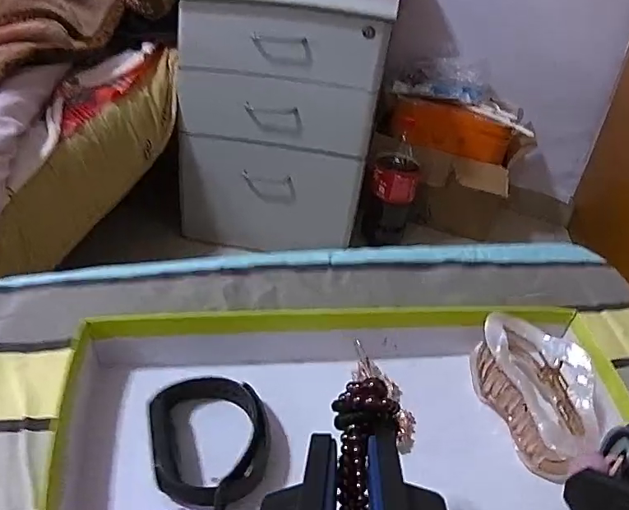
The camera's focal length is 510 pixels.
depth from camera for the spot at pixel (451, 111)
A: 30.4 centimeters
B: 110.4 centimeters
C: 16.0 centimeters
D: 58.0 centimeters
B
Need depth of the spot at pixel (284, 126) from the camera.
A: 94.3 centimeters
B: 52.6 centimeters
A
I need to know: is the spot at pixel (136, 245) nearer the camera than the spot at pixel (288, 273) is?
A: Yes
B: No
B
